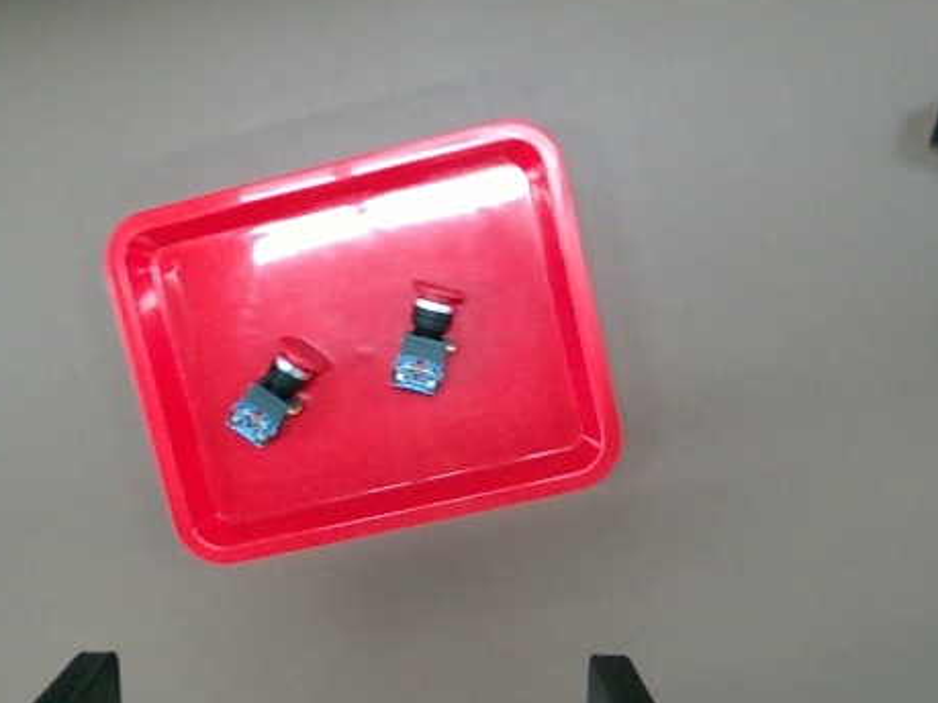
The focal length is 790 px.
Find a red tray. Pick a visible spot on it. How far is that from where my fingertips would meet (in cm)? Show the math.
Where the fingertips would meet: pixel (357, 672), depth ≈ 16.4 cm
Red tray: pixel (311, 256), depth ≈ 58.5 cm
Forward = object depth - fingertip depth = 58.5 - 16.4 = 42.1 cm
Right of the fingertips ≈ -6.0 cm
Down from the fingertips ≈ -14.8 cm
Total distance = sqrt(forward^2 + right^2 + down^2) = sqrt(42.1^2 + (-6.0)^2 + (-14.8)^2) = 45.0 cm
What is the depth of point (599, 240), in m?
0.573
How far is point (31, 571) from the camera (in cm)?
62.4
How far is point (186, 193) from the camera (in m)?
0.586
